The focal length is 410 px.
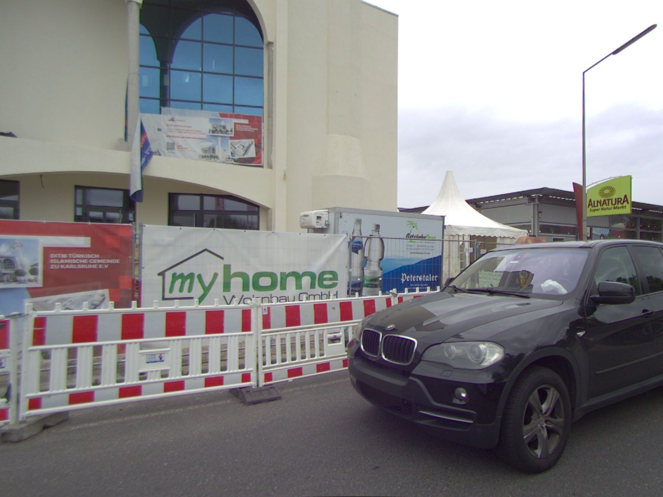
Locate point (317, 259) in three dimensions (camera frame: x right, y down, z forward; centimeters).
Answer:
(-24, 18, 727)

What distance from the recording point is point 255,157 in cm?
1497

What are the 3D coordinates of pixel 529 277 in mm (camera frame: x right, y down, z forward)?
(2726, 381, 5431)

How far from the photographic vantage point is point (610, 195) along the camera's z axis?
60.8ft

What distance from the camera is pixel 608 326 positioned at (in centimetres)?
338

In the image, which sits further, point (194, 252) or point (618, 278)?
point (194, 252)

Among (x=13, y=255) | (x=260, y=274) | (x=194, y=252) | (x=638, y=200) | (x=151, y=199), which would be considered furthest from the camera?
(x=638, y=200)

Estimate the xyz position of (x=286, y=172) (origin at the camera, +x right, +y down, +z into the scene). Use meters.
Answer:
(-1.63, -2.72, 15.31)

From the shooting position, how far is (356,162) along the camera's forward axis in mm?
16074

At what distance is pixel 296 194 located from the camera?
50.9 ft

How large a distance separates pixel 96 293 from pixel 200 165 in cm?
845

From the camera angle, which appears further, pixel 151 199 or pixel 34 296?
pixel 151 199

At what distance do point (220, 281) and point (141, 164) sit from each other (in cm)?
785

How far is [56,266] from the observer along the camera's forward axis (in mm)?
5468

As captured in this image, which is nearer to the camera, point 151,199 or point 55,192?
point 55,192

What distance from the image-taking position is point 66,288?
5.54 metres

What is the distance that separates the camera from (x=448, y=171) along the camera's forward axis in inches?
768

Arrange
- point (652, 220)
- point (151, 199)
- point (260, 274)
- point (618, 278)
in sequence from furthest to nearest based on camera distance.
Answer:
point (652, 220) > point (151, 199) > point (260, 274) > point (618, 278)

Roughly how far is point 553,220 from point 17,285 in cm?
2391

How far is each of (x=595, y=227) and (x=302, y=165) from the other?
19671mm

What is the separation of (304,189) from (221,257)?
9.55 meters

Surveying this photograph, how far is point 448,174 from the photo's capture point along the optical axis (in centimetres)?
1951

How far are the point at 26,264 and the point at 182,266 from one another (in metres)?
1.80
